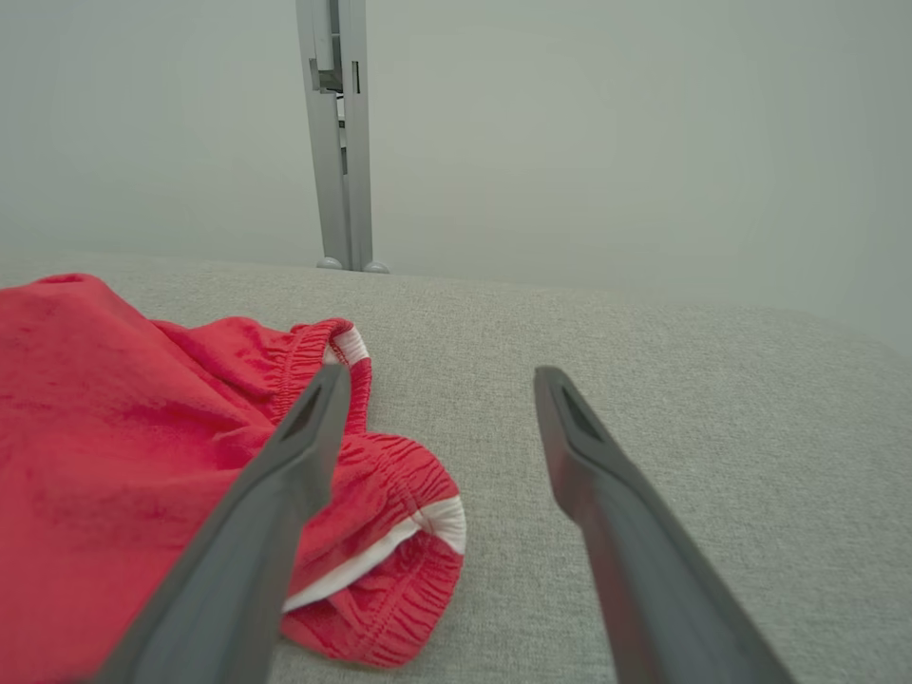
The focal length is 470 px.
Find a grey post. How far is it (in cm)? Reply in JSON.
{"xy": [330, 135], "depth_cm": 60.7}
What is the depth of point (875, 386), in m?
0.291
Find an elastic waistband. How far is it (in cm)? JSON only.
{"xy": [406, 532], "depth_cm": 15.3}
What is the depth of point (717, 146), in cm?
56.9
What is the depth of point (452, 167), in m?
0.611
